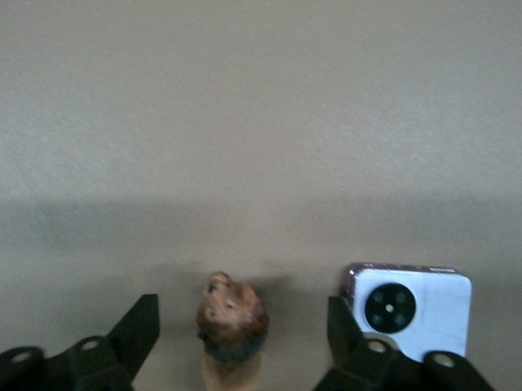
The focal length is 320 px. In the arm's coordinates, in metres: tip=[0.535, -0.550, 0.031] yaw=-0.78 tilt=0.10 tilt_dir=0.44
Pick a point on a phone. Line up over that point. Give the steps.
Phone: at (418, 305)
Where the gripper would land: (243, 318)
Gap right in the picture ≈ 0.104 m
Gap up in the picture ≈ -0.004 m
Picture right, in the arm's axes = (cos(yaw), sin(yaw)) = (cos(-0.78), sin(-0.78)) = (0.711, -0.703)
Picture up, in the arm's axes = (-sin(yaw), cos(yaw)) = (0.703, 0.711)
Move = gap right * picture right + gap up * picture up = 0.104 * (0.711, -0.703) + (-0.004) * (0.703, 0.711) = (0.071, -0.076) m
Goal = tip + move = (0.535, -0.550) + (0.071, -0.076) = (0.606, -0.626) m
Length of the move = sqrt(0.071^2 + (-0.076)^2) = 0.104 m
Lined up already (within 0.02 m)? 0.104 >= 0.02, so no
